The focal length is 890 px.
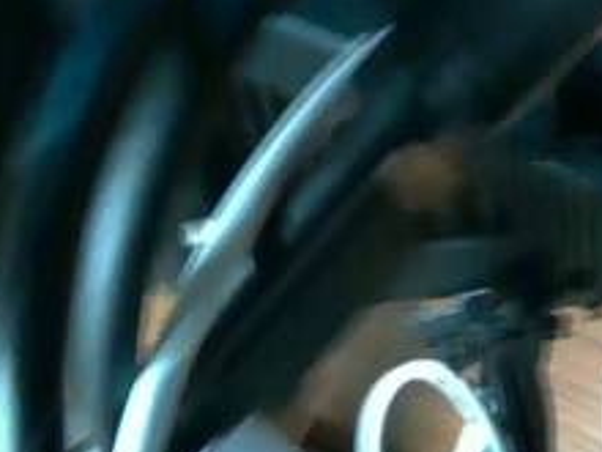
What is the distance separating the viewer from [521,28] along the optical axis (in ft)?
0.310

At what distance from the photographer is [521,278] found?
10.5 cm

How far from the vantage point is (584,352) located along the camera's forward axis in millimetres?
399

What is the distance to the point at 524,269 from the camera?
103 millimetres

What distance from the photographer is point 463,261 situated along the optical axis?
4.23 inches

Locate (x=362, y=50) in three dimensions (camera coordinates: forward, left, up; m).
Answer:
(0.101, -0.007, 0.020)

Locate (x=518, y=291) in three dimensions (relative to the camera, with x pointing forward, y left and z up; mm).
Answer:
(106, -27, -8)

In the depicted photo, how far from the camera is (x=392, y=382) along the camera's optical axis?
490 millimetres

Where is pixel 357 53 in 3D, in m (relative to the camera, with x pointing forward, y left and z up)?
(0.101, -0.007, 0.019)

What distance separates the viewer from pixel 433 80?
0.097 m

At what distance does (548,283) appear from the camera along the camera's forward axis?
102 millimetres

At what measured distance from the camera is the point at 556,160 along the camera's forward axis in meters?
0.094
